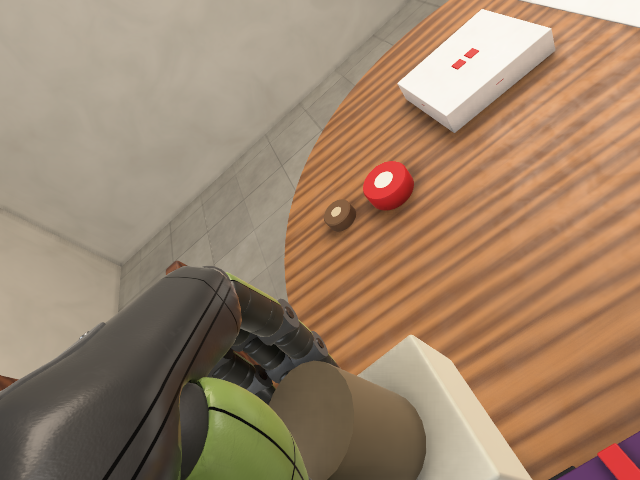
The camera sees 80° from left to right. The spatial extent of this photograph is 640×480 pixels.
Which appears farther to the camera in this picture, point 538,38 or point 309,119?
point 309,119

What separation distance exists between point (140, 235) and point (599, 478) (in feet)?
11.551

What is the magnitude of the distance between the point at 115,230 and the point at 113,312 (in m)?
0.695

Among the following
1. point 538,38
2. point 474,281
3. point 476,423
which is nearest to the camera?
point 476,423

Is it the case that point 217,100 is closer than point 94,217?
Yes

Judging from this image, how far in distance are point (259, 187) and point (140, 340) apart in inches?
109.02

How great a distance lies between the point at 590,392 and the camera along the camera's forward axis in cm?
53.6

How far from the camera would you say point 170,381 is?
86 mm

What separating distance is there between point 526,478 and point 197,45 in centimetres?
297.8

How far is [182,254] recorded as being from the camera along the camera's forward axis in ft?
9.715

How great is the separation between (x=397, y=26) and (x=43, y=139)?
263.8 cm

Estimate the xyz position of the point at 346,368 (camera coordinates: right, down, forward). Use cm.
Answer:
(5.4, 26.0, 77.5)

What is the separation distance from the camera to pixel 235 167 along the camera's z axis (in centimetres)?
317.6

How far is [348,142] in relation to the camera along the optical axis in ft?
3.775

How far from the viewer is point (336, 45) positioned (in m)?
2.917

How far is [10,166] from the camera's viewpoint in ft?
8.821

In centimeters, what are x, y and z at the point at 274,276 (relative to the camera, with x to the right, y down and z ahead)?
(-26.3, 21.1, 221.7)

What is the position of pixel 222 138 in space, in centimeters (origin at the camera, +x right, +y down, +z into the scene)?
(-78.1, -81.4, 307.0)

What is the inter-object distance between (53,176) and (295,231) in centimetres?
261.0

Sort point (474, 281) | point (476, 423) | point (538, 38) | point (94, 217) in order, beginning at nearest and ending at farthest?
point (476, 423), point (474, 281), point (538, 38), point (94, 217)

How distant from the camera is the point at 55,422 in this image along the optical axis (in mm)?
65

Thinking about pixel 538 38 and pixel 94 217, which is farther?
pixel 94 217

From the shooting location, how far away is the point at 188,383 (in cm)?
9.6
